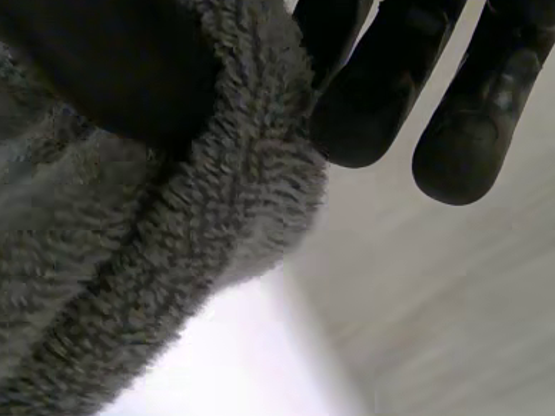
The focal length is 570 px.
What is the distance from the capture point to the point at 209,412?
476 mm

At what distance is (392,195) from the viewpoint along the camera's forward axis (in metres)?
0.700

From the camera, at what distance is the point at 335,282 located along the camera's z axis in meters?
0.718

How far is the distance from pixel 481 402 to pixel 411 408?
0.078 metres

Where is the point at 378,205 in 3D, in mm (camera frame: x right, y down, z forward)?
(127, -4, 709)

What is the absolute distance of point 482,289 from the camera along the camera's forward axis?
0.613 meters

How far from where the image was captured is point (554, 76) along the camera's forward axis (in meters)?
0.620

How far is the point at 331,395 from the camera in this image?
2.113 feet

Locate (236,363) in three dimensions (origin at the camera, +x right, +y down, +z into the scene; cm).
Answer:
(-4.0, 15.3, 55.3)

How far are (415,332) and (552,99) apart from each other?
0.301 meters

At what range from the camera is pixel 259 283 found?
69.6 centimetres

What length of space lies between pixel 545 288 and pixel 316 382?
267mm

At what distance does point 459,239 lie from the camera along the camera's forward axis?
0.640 metres

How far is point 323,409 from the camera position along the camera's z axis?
61.3 cm

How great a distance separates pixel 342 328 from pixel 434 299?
0.398 ft

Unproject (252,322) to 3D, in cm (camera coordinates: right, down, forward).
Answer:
(-2.8, 12.6, 62.6)

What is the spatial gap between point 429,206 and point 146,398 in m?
0.397

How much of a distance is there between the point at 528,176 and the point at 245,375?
36.8 cm
